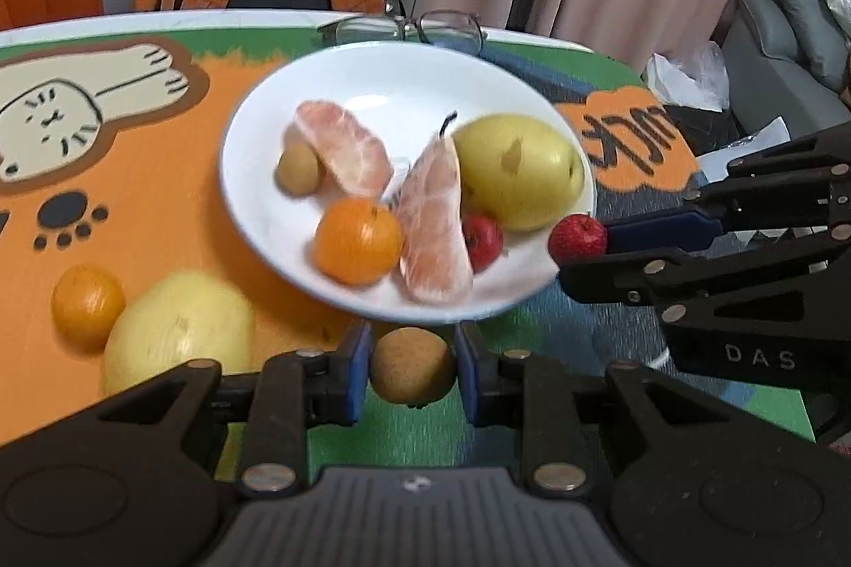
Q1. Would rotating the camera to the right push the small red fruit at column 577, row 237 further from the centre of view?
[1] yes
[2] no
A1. 2

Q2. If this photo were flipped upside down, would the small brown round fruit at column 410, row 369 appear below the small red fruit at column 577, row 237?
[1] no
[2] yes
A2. 1

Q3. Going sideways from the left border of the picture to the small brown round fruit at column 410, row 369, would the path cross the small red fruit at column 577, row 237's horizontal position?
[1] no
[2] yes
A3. 1

